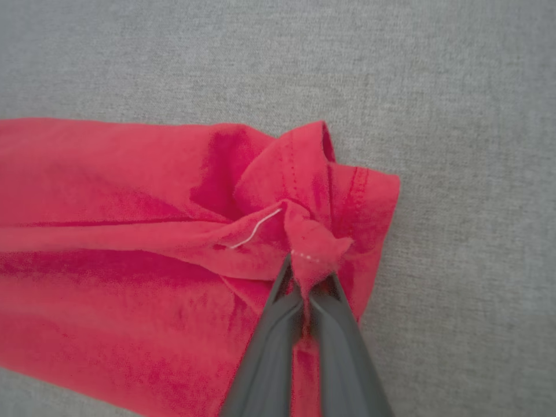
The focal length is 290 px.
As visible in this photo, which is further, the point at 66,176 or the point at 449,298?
the point at 66,176

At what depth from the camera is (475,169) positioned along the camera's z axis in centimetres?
11.5

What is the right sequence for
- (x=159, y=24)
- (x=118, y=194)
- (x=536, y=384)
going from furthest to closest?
(x=159, y=24) > (x=118, y=194) > (x=536, y=384)

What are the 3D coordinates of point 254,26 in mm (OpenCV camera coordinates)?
(-13, -104, 163)

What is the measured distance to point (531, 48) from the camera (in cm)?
12.4

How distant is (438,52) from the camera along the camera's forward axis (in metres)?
0.134

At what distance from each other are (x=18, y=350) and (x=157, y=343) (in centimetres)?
8.5

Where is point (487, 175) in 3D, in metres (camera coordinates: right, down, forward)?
(0.089, -0.014, 0.113)

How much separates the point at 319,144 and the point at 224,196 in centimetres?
4.6

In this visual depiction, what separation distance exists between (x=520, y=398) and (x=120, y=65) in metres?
0.255

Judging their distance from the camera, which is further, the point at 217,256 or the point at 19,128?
the point at 19,128

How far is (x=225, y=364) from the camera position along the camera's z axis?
0.376 ft

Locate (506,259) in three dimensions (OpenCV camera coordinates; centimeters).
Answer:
(9.0, 2.0, 10.4)

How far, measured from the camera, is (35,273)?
0.151m

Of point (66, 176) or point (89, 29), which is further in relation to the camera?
point (89, 29)

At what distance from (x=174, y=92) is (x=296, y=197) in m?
0.103

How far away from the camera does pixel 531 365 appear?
9.4cm

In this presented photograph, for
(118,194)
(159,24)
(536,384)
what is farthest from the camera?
(159,24)

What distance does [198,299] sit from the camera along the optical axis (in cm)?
12.5

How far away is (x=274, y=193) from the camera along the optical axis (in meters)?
0.113

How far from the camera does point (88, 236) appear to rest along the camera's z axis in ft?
0.445

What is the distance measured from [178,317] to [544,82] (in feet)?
0.646

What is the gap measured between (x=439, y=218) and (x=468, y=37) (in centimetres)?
9.6
